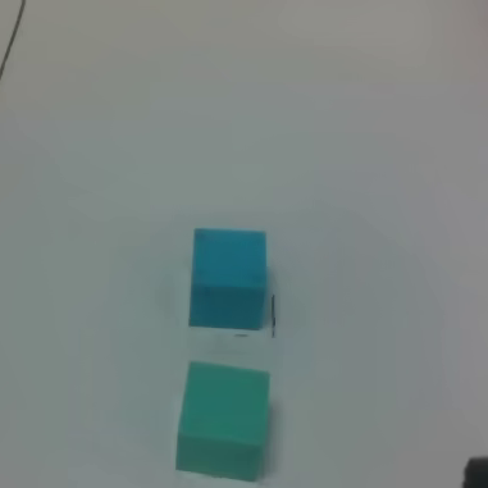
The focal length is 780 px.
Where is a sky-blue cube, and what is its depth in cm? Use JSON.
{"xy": [228, 276], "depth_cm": 41.8}
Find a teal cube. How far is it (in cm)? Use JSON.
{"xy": [224, 420], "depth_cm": 36.5}
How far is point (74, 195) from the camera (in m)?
0.504
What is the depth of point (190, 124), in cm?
55.1
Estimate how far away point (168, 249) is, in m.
0.478
